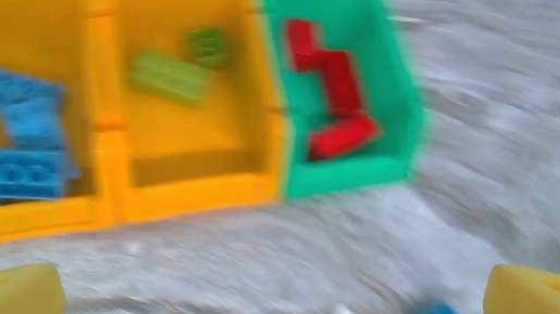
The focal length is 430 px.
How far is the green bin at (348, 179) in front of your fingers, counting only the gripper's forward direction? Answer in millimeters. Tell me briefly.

Looks like 233 mm.

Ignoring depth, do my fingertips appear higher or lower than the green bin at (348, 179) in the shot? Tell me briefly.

In the shot, the fingertips appear lower than the green bin at (348, 179).

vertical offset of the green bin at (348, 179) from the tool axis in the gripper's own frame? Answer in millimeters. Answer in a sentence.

It's 116 mm down in the gripper's frame.

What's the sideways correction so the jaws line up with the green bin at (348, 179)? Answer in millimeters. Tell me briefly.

For the green bin at (348, 179): 64 mm right.

